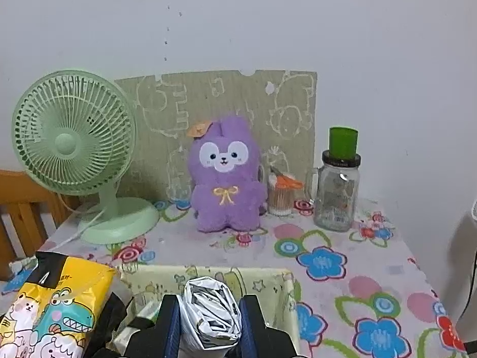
Operator: In a copy of this image mirrored top-to-bottom, is the green desk fan at x=76, y=147 to the right or left of the green lid at x=343, y=143?
Robot: left
Operator: If the wrist rolled 180 degrees so the camera is upside down, would the green desk fan at x=76, y=147 show up to the left or right of the green lid at x=343, y=143?
Robot: right
